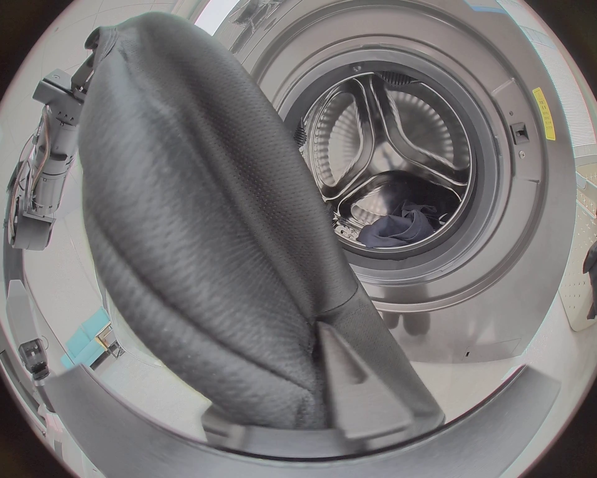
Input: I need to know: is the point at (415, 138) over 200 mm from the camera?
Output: Yes.
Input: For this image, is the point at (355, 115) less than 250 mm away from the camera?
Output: No.
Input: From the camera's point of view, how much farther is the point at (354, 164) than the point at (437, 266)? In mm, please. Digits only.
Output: 259
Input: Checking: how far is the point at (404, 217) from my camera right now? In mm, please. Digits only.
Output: 283
